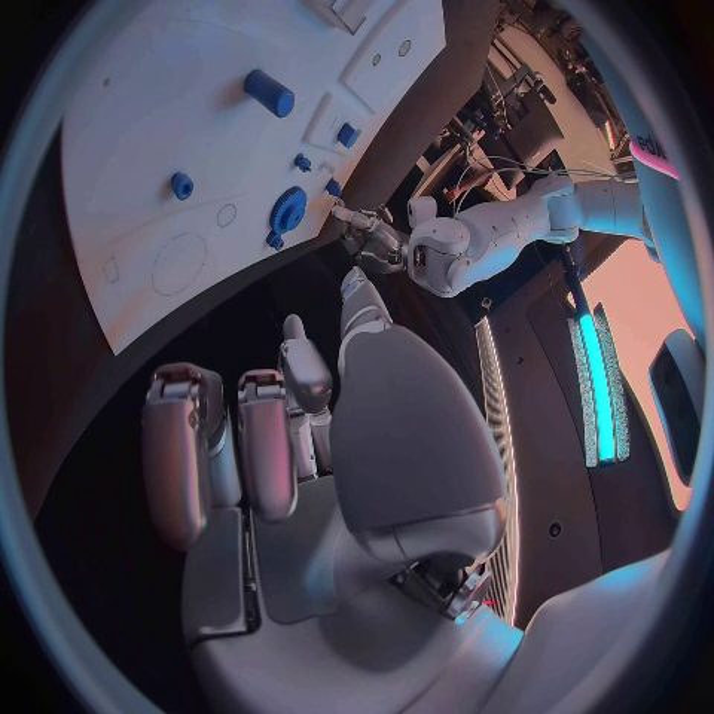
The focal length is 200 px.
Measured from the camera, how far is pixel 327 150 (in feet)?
0.709

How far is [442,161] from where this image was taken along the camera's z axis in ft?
3.847

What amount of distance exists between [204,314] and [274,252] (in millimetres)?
140

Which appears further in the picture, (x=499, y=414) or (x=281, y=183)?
(x=499, y=414)

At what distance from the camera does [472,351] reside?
2.028 metres

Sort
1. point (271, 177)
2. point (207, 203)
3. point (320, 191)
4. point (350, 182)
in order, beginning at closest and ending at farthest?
point (207, 203)
point (271, 177)
point (320, 191)
point (350, 182)

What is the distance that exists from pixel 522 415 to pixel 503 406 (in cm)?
21.2

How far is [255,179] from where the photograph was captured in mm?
162

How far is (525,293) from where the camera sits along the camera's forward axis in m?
2.017

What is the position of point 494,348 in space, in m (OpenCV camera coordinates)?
(1.695, -0.081, 2.025)

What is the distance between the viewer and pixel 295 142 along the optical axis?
16.4cm

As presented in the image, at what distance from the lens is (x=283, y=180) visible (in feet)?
0.654

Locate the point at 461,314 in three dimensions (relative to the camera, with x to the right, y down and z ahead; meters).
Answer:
(1.413, -0.439, 2.324)

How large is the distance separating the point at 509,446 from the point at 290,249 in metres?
1.754

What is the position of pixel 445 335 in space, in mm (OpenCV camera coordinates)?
(829, -155, 1655)

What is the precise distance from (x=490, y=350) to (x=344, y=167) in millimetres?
2459

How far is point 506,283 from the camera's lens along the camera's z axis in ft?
7.279

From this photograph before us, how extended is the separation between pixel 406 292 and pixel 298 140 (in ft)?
4.721

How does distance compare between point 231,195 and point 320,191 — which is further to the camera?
point 320,191

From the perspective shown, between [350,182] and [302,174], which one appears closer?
[302,174]

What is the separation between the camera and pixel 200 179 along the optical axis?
0.106 m

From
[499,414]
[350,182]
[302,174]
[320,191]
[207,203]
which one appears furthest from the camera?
[499,414]

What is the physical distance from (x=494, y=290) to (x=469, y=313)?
458 millimetres
